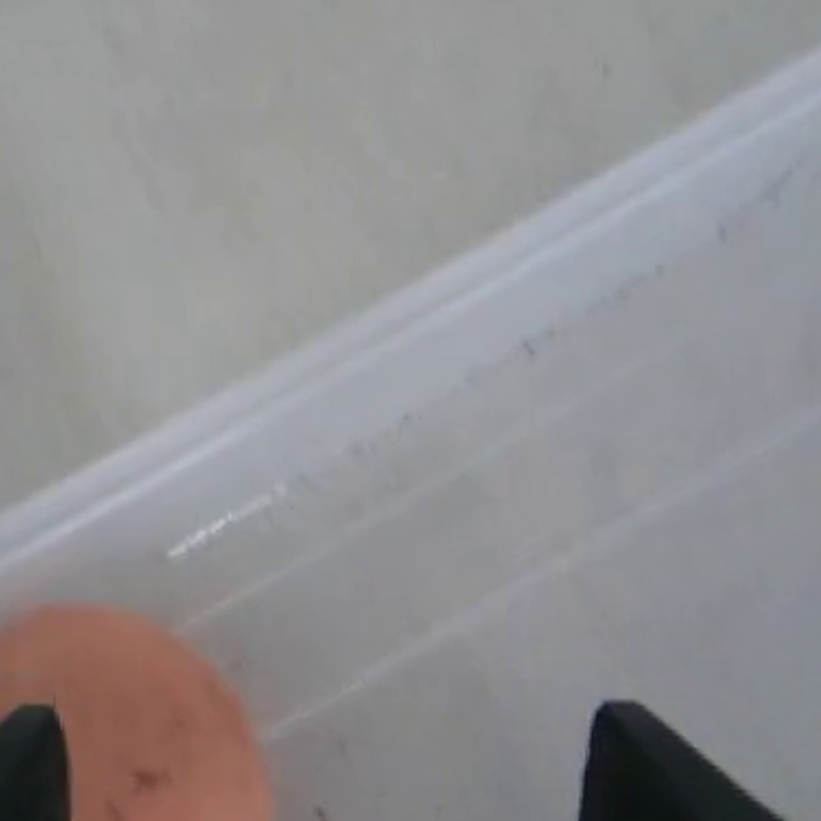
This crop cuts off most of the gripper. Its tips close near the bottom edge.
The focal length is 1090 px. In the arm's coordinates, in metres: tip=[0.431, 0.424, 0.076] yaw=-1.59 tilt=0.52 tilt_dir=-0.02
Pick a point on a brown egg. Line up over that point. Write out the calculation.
Brown egg: at (172, 802)
Going straight down, the gripper lands at: (322, 738)
Offset right in the picture ≈ -0.020 m
Offset up in the picture ≈ -0.005 m
Picture right, in the arm's axes = (cos(yaw), sin(yaw)) = (cos(-1.59), sin(-1.59)) = (-0.019, -1.000)
Picture up, in the arm's axes = (-sin(yaw), cos(yaw)) = (1.000, -0.019)
Move = offset right · picture right + offset up · picture up = -0.020 · (-0.019, -1.000) + (-0.005) · (1.000, -0.019) = (-0.005, 0.020) m
New position = tip + move = (0.431, 0.424) + (-0.005, 0.020) = (0.426, 0.444) m
Length of the move = √((-0.005)² + 0.020²) = 0.021 m
Lined up before moving (within 0.02 m)? 0.021 ≥ 0.02, so no
